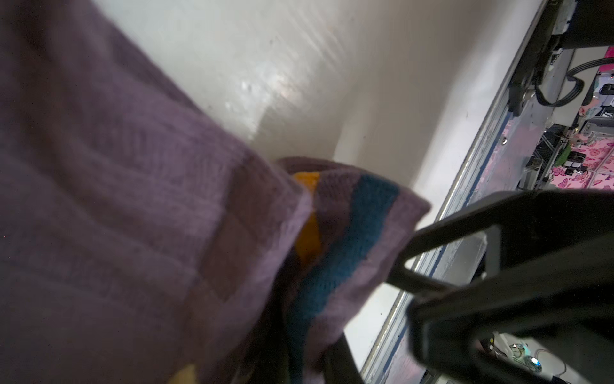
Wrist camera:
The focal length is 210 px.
Depth-wise, of point (264, 114) and point (434, 140), the nearer is point (264, 114).
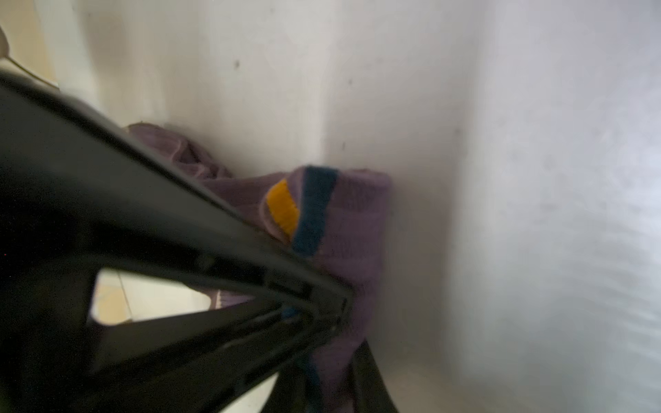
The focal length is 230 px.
Depth-wise, of point (74, 43) and point (325, 114), the nearer is point (325, 114).
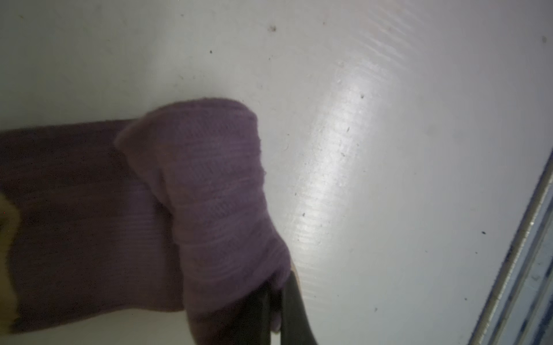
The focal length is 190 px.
Depth-wise, of point (481, 96) and point (57, 311), the nearer is point (57, 311).
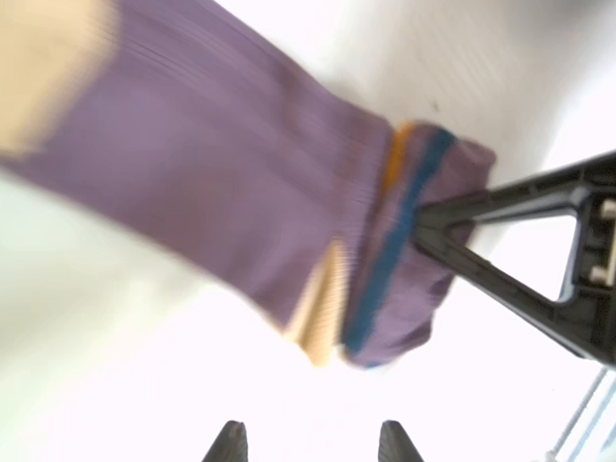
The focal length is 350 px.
Depth-wise, of point (471, 127) and point (565, 407), the nearer is point (471, 127).
